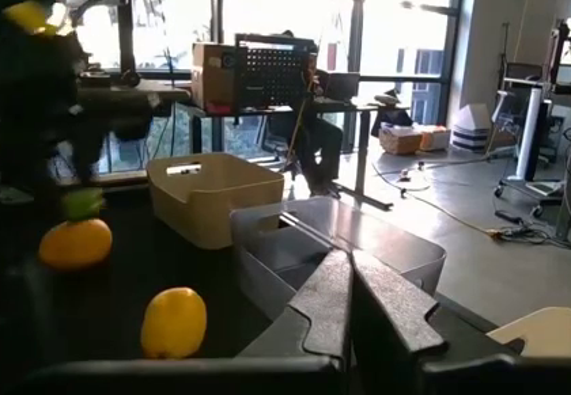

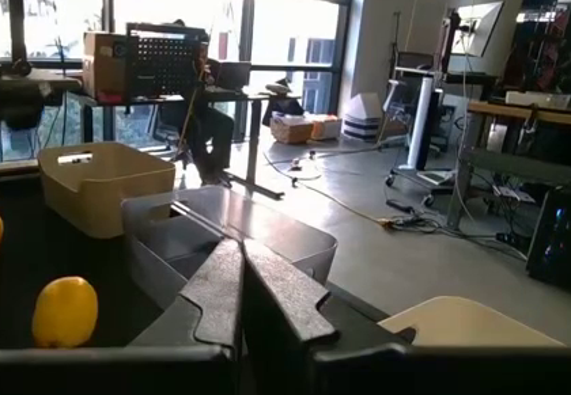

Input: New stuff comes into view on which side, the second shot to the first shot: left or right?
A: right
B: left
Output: B
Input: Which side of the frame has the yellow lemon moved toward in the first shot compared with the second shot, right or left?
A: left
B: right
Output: B
